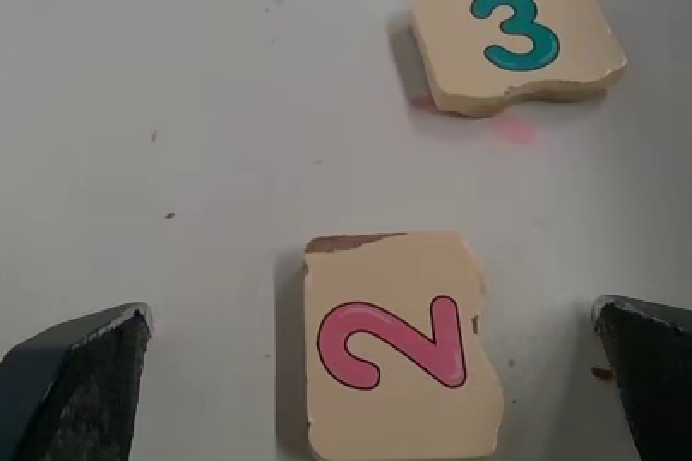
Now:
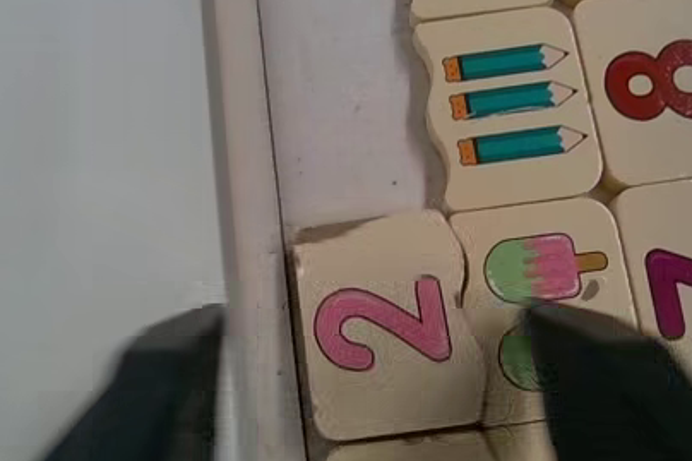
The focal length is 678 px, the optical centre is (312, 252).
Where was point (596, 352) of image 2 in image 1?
on the gripper
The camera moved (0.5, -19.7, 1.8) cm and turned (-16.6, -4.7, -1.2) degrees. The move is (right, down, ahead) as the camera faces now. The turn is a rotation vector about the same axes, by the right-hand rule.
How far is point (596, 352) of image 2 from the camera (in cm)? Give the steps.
Match in image 1: it moves with the camera, so can't triangulate
Depth ≈ 7.6 cm
